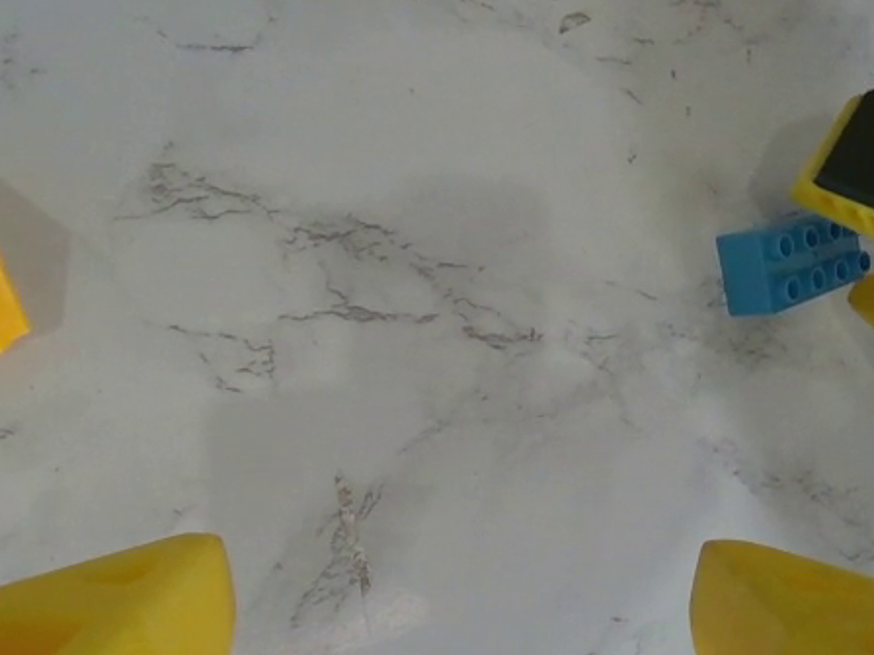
Distance, please: fingertips to the blue brick at [787, 266]. (in millimeters)
231 mm
